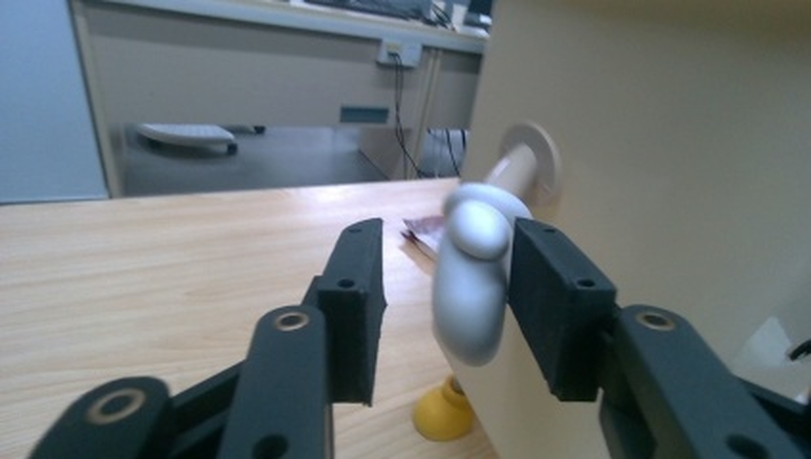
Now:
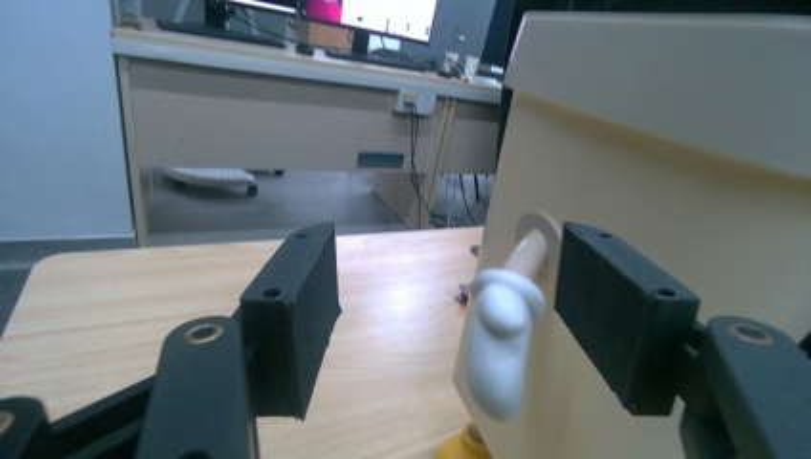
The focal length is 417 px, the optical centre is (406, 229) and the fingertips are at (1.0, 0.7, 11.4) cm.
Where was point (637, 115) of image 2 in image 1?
out of view
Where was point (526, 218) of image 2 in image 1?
[513, 132]
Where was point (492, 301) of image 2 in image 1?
[467, 219]
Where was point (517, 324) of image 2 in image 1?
[496, 244]
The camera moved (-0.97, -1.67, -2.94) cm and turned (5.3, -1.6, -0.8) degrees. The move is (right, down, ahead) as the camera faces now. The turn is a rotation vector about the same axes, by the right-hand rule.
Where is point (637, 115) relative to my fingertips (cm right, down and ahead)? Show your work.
In image 1: out of view, so can't triangulate
Depth ≈ 14.1 cm
Right of the camera = (x − centre x) × depth ÷ focal length = (637 − 406) × 14.1 ÷ 417 = 7.8 cm
Down from the camera = (y − centre y) × depth ÷ focal length = (115 − 229) × 14.1 ÷ 417 = -3.9 cm
Offset = (right, down, depth) − fingertips = (7.8, -3.9, 14.1) − (1.0, 0.7, 11.4) = (6.8, -4.6, 2.7) cm
Between the fingers? no
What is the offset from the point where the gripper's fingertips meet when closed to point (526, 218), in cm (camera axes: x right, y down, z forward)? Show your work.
In image 1: (513, 132)
Lens distortion: small
Corrected for the turn = (513, 132) rotated by (-5.3, 1.6, 0.8) degrees = (525, 173)
Disparity in y = 173 − 218 = -45 px
Pixels from centre = 173 − 229 = -56 px
Depth = (focal length × move down − pixels from centre × move ahead) ÷ disparity = (417 × (-1.67) − (-56) × (-2.94)) ÷ (-45) = (-696.39 − 164.64) ÷ (-45) = -861.03 ÷ (-45) = 19.1 cm
Right of the camera = (x − centre x) × depth ÷ focal length = (526 − 406) × 19.1 ÷ 417 = 5.5 cm
Down from the camera = (y − centre y) × depth ÷ focal length = (218 − 229) × 19.1 ÷ 417 = -0.5 cm
Offset = (right, down, depth) − fingertips = (5.5, -0.5, 19.1) − (1.0, 0.7, 11.4) = (4.5, -1.2, 7.7) cm
Between the fingers? no
